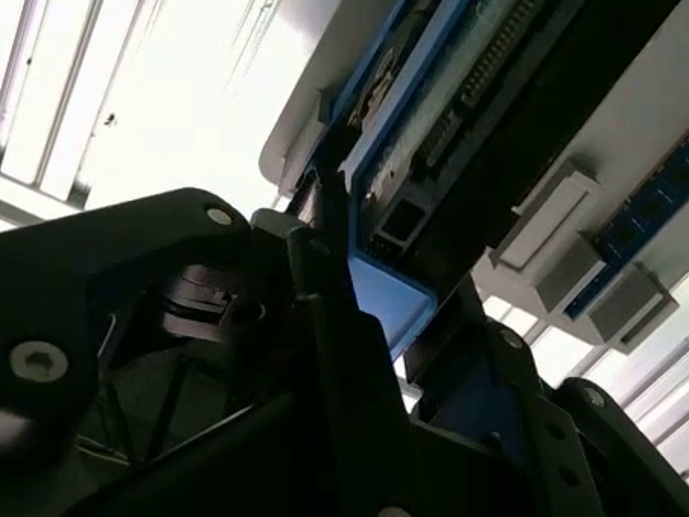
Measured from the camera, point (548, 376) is 13.5 in away.
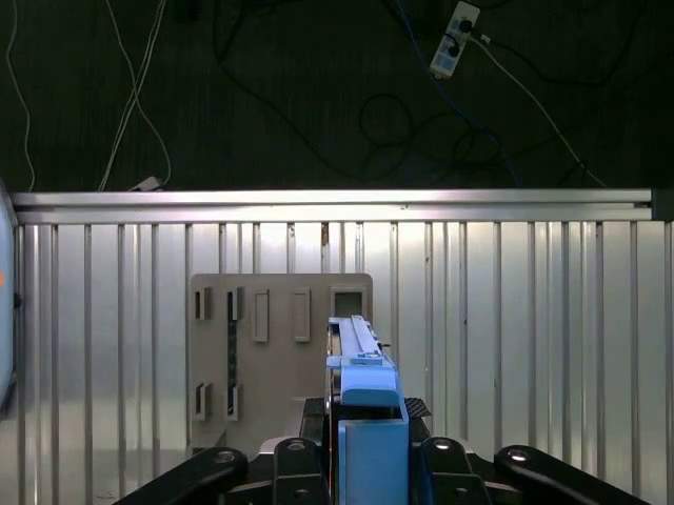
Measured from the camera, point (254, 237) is 19.3 in away.
